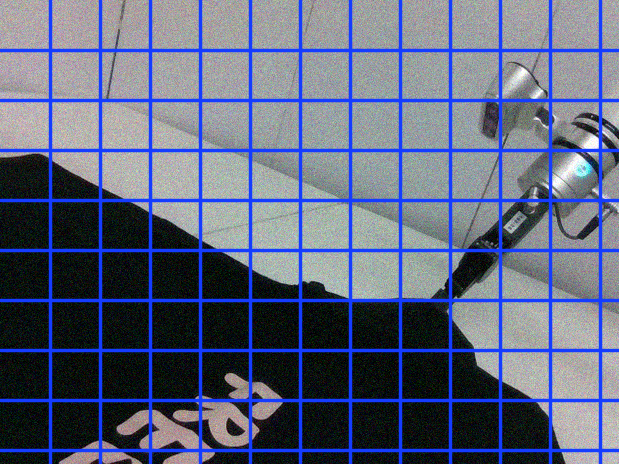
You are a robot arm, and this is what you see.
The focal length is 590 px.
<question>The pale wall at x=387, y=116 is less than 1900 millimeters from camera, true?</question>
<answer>yes</answer>
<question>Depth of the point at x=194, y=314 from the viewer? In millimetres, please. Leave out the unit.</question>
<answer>477</answer>
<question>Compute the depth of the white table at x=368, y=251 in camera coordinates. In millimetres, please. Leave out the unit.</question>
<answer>769</answer>
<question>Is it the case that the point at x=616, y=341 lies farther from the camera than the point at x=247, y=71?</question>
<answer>no</answer>
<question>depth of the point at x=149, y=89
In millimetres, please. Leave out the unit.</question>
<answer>1136</answer>
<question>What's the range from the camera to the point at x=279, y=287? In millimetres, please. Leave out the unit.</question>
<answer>550</answer>
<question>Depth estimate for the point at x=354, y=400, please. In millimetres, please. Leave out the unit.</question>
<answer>425</answer>
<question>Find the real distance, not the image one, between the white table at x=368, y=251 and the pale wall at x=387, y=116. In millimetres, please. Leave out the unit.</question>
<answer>292</answer>
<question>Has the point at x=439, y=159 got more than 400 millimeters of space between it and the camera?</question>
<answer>yes</answer>
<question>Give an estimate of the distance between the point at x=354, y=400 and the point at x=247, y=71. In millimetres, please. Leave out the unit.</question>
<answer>762</answer>
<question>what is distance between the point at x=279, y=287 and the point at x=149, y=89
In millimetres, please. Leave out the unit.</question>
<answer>725</answer>
